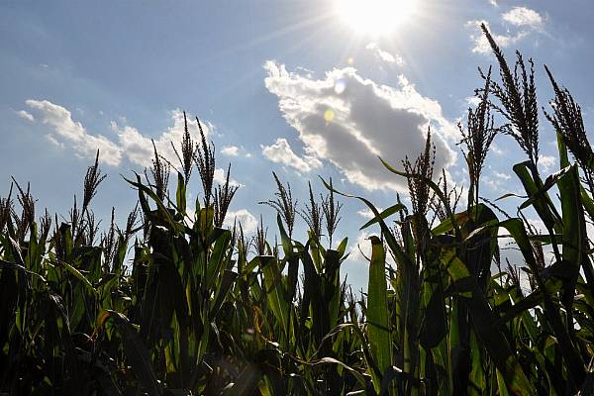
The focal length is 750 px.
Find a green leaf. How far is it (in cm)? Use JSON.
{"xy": [378, 310], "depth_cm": 243.3}
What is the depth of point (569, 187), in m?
2.132
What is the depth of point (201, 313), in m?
2.796
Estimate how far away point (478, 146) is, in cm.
234.8
